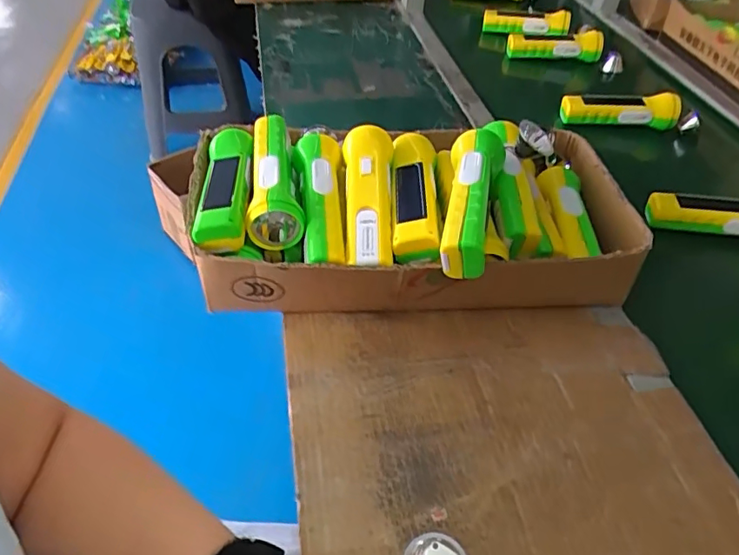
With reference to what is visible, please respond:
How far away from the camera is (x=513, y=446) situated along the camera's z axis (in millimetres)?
427

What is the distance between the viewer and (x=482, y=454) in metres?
0.419

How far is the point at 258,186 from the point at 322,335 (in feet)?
0.486

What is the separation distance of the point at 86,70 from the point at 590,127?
2014 mm

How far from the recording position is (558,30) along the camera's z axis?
1064 millimetres

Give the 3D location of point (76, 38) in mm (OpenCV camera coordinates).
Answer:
(-1298, -1056, 2365)

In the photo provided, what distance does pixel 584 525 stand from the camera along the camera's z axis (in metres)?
0.376

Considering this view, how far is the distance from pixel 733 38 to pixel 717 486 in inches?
34.12

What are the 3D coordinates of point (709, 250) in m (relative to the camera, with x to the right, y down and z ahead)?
(0.424, -0.033, 0.666)

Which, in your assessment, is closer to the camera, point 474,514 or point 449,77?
point 474,514

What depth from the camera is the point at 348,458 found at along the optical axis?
410 millimetres

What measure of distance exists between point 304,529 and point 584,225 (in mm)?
415

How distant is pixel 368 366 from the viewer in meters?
0.472

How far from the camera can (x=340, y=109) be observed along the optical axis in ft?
2.708

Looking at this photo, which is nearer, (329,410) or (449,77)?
(329,410)

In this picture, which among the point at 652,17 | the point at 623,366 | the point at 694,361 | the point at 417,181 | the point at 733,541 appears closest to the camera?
the point at 733,541

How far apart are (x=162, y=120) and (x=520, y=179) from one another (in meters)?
1.501

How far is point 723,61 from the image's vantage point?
2.967ft

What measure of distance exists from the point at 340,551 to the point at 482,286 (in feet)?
0.839

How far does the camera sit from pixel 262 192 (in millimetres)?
484

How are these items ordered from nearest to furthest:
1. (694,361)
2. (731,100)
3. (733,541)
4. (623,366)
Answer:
(733,541) < (623,366) < (694,361) < (731,100)

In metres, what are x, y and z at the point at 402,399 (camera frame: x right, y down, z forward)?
(0.028, 0.103, 0.451)

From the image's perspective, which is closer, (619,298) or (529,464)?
(529,464)
